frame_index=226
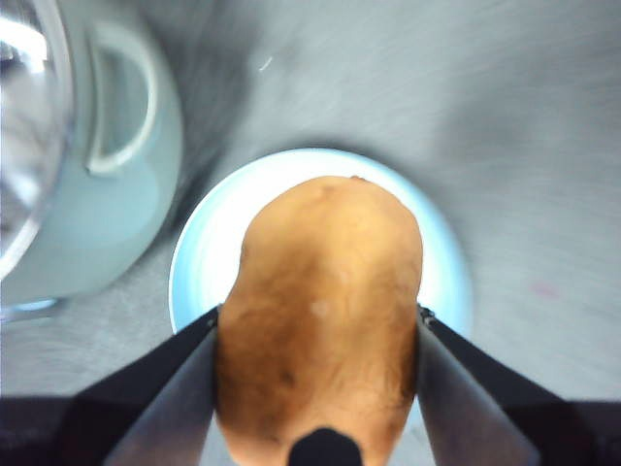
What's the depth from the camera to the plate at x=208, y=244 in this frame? 307 millimeters
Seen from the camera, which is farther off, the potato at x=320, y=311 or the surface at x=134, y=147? the surface at x=134, y=147
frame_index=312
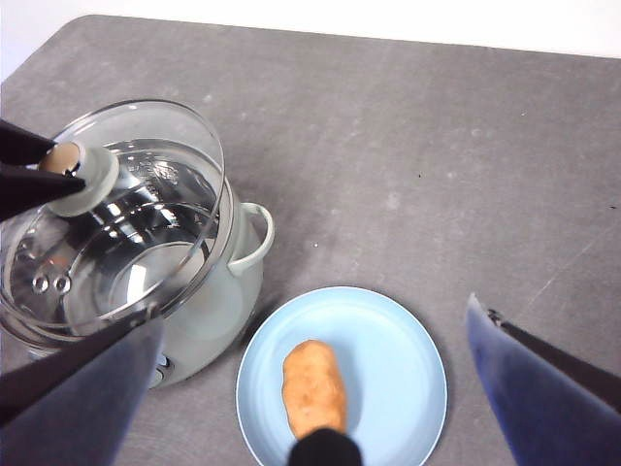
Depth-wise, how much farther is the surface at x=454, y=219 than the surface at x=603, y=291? 74 millimeters
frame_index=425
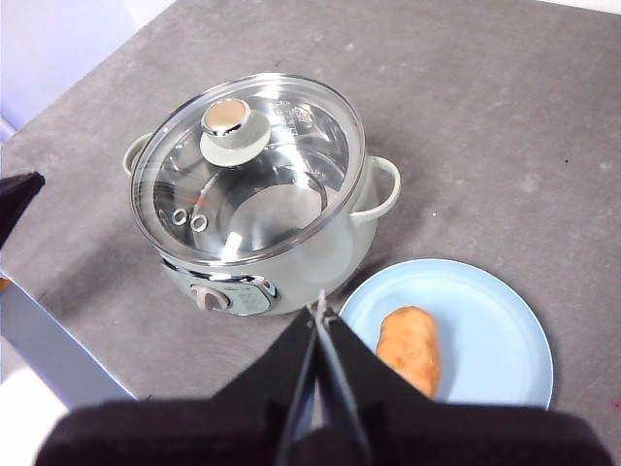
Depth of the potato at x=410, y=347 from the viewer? 387 millimeters
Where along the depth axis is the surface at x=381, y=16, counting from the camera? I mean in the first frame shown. 300 millimeters
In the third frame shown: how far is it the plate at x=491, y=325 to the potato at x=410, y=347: 100 millimeters
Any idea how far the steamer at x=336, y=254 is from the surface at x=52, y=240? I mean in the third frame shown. 439 millimeters
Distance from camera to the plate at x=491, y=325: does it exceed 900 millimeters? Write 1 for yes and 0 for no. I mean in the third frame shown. 0
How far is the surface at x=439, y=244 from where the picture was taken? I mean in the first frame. 285 millimeters
